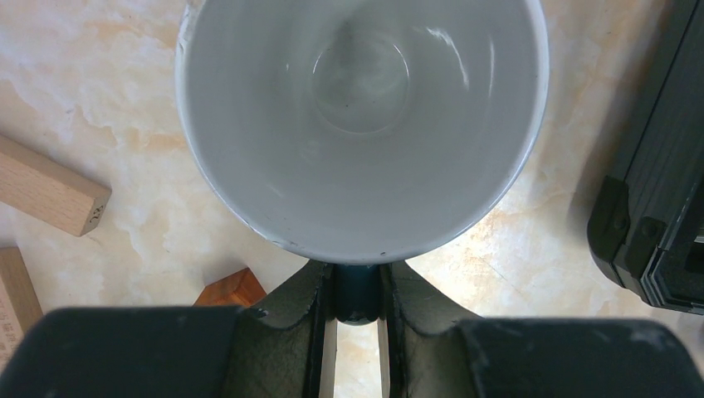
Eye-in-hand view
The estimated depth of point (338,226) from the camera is 9 centimeters.
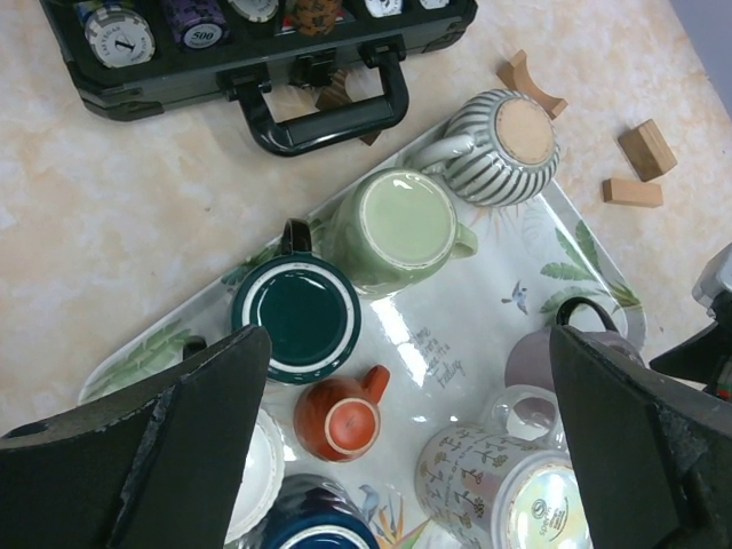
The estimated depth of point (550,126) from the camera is 41 centimeters.
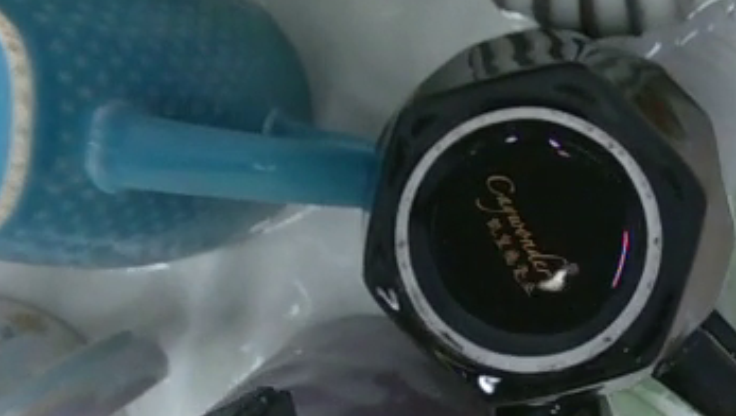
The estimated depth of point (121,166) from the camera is 21 centimeters.
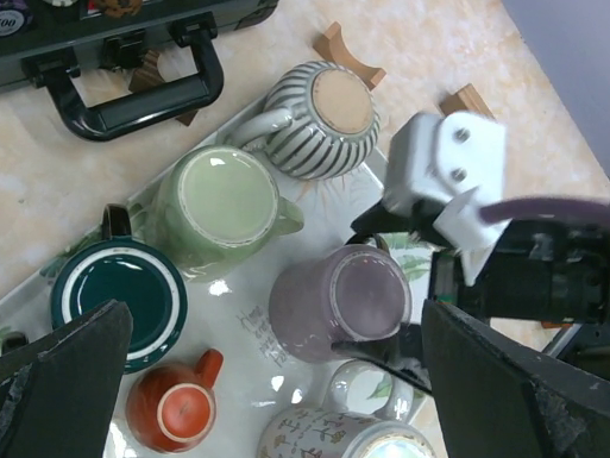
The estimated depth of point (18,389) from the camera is 8 centimeters.
